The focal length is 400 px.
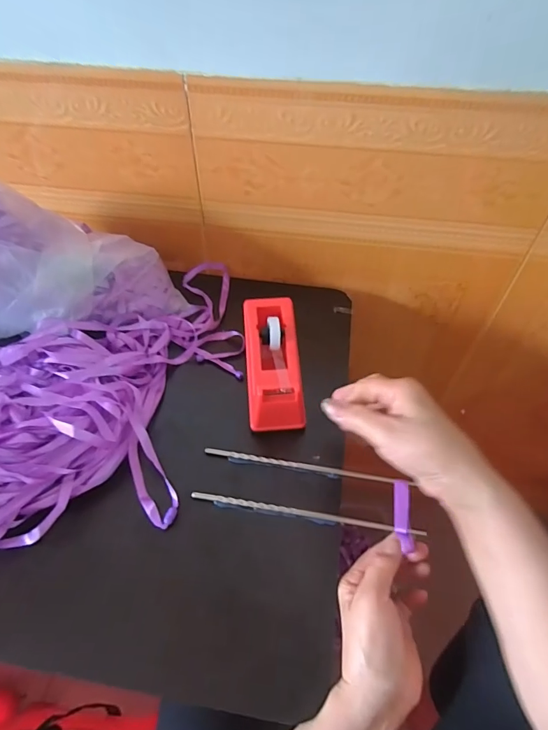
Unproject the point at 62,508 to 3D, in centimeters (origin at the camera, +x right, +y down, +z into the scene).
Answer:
(-19.5, 13.2, 37.3)

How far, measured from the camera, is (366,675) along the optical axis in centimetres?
29.2

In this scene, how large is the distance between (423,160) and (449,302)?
227mm

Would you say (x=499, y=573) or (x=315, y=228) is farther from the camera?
(x=315, y=228)

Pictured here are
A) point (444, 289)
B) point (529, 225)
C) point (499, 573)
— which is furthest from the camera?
point (444, 289)

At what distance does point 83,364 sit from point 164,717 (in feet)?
1.343

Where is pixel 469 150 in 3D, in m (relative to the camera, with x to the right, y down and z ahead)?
(0.227, -0.249, 0.470)

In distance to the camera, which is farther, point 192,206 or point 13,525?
point 192,206

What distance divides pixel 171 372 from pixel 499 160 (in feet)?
1.527

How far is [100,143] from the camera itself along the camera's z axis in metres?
0.527

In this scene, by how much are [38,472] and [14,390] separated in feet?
0.333

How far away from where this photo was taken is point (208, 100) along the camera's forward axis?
475 mm

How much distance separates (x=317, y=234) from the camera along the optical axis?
1.921ft

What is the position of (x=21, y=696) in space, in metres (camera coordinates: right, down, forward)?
(-0.558, 0.734, 0.896)

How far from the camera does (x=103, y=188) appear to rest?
23.08 inches

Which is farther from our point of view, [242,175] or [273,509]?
[242,175]

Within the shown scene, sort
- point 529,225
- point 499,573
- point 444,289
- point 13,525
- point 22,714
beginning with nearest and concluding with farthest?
point 499,573
point 13,525
point 529,225
point 444,289
point 22,714

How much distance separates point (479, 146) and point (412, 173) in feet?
0.247

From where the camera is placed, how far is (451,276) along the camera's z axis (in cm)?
59.9

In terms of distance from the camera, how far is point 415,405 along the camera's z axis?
311mm

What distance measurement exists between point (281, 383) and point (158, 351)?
7.12 inches

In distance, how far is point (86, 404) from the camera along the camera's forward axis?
0.414 metres

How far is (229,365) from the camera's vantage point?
0.510 m
